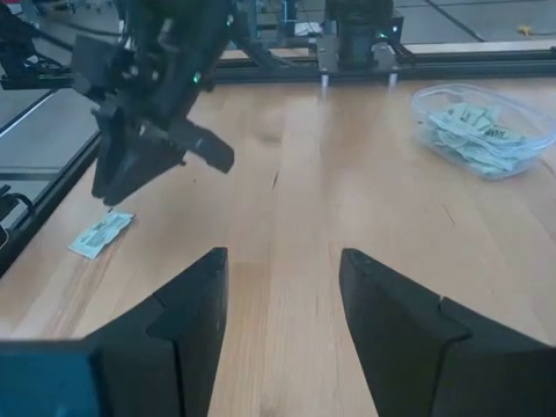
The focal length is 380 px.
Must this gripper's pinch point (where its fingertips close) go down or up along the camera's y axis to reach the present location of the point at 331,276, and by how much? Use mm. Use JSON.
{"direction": "down", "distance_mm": 36}

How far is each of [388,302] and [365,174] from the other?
1.155 feet

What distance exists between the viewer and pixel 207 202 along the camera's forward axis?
15.19 inches

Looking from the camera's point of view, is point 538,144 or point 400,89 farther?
point 400,89

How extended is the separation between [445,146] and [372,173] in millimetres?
97

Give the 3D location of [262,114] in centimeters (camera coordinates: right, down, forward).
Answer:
(-2.4, -13.8, 54.9)

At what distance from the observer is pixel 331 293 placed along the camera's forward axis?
293 mm

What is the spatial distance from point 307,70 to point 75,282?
19.29 inches

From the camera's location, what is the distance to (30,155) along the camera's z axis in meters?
2.173

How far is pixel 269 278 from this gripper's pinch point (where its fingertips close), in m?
0.199

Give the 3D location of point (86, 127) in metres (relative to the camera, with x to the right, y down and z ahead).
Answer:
(-1.306, -0.549, 2.464)

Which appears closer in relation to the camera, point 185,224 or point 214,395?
point 214,395

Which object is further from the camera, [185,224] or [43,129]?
[43,129]

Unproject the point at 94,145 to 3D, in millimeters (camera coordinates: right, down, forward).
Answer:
(-244, -84, 483)

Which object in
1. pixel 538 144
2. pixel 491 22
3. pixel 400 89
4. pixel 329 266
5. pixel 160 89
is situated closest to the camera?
pixel 160 89

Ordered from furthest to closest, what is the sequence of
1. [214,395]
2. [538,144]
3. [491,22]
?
[491,22] > [538,144] > [214,395]

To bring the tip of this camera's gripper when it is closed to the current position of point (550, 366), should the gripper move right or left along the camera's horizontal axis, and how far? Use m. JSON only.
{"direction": "right", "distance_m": 0.029}

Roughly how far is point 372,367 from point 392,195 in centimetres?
31.7

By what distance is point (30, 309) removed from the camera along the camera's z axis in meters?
0.281

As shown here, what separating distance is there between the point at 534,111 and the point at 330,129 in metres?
0.273

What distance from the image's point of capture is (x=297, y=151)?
462mm

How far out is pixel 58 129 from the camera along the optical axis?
245.9 centimetres

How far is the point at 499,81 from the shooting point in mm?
618

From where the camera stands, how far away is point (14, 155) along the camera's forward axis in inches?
85.56

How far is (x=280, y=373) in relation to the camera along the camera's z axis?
0.798ft

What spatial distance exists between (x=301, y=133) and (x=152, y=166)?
227 mm

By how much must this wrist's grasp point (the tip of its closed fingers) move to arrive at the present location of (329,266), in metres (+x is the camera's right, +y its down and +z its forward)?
(0.040, 0.030, 0.205)
